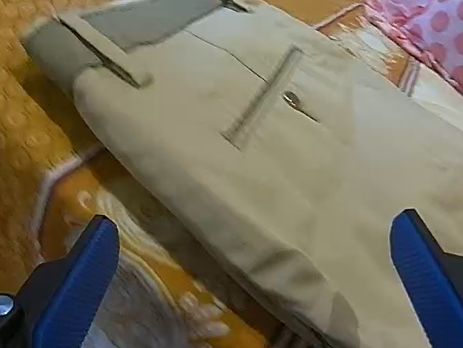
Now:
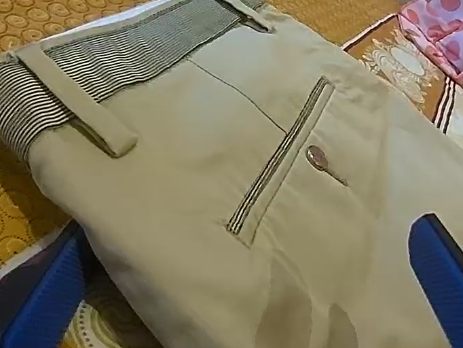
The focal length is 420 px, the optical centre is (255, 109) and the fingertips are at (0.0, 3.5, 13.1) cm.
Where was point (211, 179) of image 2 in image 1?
[209, 106]
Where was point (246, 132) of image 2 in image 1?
[234, 79]
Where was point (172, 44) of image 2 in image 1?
[171, 18]
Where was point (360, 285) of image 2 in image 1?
[335, 188]
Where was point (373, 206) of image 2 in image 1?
[341, 137]
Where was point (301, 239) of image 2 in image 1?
[283, 151]
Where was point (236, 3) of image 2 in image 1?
out of view
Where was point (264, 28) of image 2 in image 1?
[243, 9]
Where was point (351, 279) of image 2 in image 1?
[327, 183]
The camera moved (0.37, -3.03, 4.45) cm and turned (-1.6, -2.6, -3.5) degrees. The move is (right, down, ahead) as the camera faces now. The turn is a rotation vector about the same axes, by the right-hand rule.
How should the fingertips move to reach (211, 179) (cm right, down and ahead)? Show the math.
Match in image 1: (209, 106)
Lens distortion: small
Corrected for the turn = (209, 106) rotated by (1.6, 2.6, 3.5) degrees = (229, 92)
Disparity in y = 92 - 179 = -87 px
Pixels from centre = 92 - 109 = -17 px
Depth = (focal length · move down - pixels from centre · move ahead) / disparity = (420 · (-3.03) - (-17) · 4.45) / (-87) = (-1272.6 - (-75.65)) / (-87) = -1196.95 / (-87) = 13.8 cm
Right of the camera = (x - centre x) · depth / focal length = (211 - 255) · 13.8 / 420 = -1.4 cm
Down from the camera = (y - centre y) · depth / focal length = (179 - 109) · 13.8 / 420 = 2.3 cm
Offset = (right, down, depth) - fingertips = (-1.4, 2.3, 13.8) - (0.0, 3.5, 13.1) = (-1.4, -1.2, 0.7) cm
Between the fingers? maybe
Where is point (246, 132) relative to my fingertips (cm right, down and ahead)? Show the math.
Match in image 1: (234, 79)
Lens distortion: small
Corrected for the turn = (234, 79) rotated by (1.6, 2.6, 3.5) degrees = (255, 67)
Disparity in y = 67 - 132 = -65 px
Pixels from centre = 67 - 109 = -42 px
Depth = (focal length · move down - pixels from centre · move ahead) / disparity = (420 · (-3.03) - (-42) · 4.45) / (-65) = (-1272.6 - (-186.9)) / (-65) = -1085.7 / (-65) = 16.7 cm
Right of the camera = (x - centre x) · depth / focal length = (246 - 255) · 16.7 / 420 = -0.4 cm
Down from the camera = (y - centre y) · depth / focal length = (132 - 109) · 16.7 / 420 = 0.9 cm
Offset = (right, down, depth) - fingertips = (-0.4, 0.9, 16.7) - (0.0, 3.5, 13.1) = (-0.4, -2.6, 3.6) cm
Between the fingers? no
